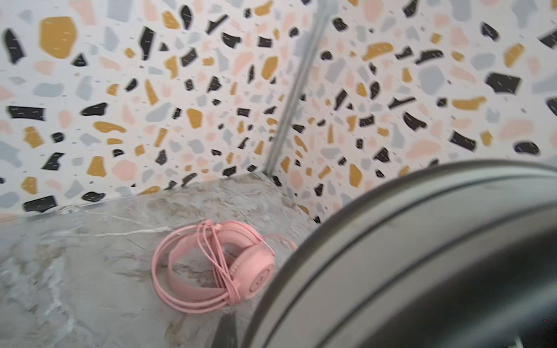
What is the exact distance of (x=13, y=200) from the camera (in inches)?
19.88

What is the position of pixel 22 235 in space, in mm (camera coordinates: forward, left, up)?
(482, 478, -107)

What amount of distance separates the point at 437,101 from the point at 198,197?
626 mm

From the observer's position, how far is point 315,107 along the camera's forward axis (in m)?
0.89

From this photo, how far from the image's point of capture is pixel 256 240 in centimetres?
57.0

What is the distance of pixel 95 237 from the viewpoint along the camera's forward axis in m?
0.54

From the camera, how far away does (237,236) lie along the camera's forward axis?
1.845ft

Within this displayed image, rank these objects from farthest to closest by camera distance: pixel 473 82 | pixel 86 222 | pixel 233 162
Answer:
1. pixel 233 162
2. pixel 473 82
3. pixel 86 222

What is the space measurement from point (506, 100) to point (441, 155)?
15.1 cm

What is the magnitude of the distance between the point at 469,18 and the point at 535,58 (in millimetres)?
141

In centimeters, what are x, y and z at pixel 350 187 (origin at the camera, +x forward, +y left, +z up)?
(85.1, -20.5, -3.9)

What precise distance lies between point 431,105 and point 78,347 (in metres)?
0.82

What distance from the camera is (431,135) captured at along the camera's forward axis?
0.71 meters

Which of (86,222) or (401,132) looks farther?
(401,132)

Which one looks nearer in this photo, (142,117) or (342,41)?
(142,117)

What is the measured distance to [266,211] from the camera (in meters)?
0.81

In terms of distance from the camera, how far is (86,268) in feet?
1.58

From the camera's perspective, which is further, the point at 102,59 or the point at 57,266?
the point at 102,59

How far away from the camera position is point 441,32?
67.2 cm

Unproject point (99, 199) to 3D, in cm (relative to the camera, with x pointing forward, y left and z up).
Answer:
(63.7, 43.0, -5.8)

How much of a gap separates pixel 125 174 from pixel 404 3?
77.2 cm

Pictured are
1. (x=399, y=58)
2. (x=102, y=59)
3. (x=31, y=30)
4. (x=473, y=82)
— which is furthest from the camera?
(x=399, y=58)

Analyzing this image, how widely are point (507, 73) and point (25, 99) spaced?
90.7 centimetres
